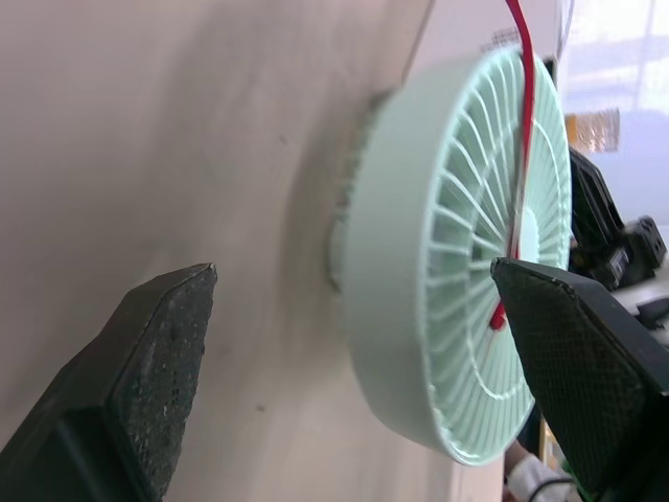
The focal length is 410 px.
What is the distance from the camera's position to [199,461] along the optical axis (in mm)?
107

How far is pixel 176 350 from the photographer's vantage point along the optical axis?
7.6cm

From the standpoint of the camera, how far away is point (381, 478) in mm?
214

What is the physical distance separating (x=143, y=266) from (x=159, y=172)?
0.074 feet

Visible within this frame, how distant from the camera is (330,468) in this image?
6.67 inches

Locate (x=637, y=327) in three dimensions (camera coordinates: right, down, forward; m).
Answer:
(0.048, 0.012, 0.065)

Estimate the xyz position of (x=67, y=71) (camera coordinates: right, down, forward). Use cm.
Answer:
(-5.1, -3.4, 7.8)

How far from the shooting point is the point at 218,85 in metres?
0.112

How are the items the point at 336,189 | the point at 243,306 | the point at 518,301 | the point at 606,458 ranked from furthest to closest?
the point at 336,189, the point at 243,306, the point at 518,301, the point at 606,458

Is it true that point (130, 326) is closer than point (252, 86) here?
Yes

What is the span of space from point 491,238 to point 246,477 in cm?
10.8

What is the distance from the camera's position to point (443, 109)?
9.4cm

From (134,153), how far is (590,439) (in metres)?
0.104

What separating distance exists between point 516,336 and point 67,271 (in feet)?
0.303

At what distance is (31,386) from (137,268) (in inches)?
1.13

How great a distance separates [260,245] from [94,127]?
0.057 m

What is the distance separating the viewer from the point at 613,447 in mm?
62

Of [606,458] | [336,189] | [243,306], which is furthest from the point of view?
[336,189]

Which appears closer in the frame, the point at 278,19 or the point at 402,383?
the point at 402,383

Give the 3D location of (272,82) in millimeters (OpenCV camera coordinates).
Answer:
(-20, -54, 131)

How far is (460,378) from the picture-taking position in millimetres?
116

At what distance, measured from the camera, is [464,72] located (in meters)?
0.101

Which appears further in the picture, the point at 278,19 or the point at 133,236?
the point at 278,19
